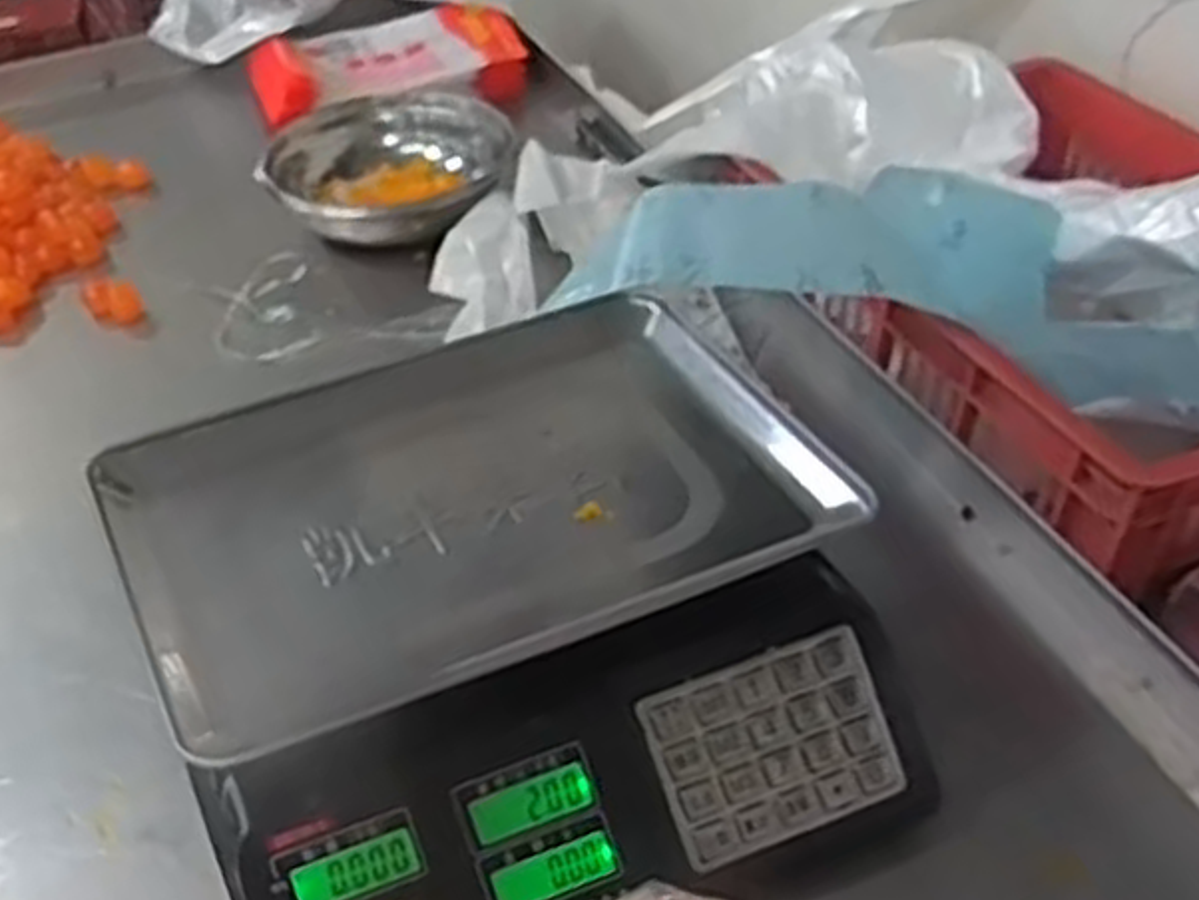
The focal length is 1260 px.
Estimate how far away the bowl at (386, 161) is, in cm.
111.0
